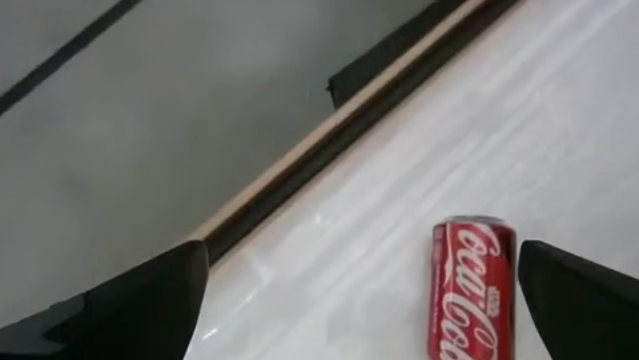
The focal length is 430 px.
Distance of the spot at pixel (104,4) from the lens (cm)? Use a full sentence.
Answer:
In this image, the depth of the spot at pixel (104,4) is roughly 161.6 cm.
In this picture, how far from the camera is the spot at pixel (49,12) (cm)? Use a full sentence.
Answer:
The spot at pixel (49,12) sits 164.1 cm from the camera.
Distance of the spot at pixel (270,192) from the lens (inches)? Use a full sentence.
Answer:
The spot at pixel (270,192) sits 16.2 in from the camera.
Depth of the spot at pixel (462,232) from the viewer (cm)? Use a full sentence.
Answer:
The spot at pixel (462,232) appears at a camera distance of 32.6 cm.
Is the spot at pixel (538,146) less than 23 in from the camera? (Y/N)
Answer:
Y
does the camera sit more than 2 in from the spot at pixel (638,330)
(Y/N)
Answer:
Y
